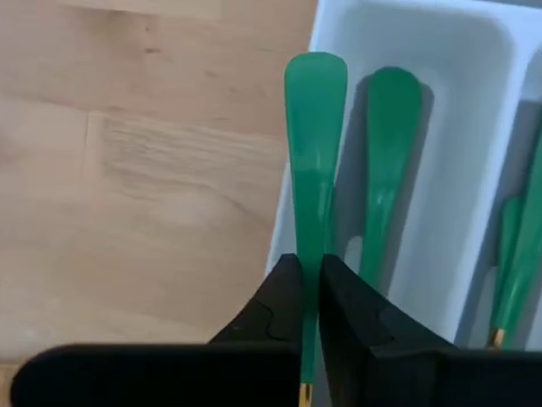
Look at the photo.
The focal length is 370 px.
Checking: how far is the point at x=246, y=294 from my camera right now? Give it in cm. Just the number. 16.8
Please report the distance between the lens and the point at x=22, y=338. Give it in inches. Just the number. 7.3
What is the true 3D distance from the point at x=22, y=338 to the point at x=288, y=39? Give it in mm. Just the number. 197
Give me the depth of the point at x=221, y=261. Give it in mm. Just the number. 169
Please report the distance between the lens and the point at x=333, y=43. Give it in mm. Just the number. 117
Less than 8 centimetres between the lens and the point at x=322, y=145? no
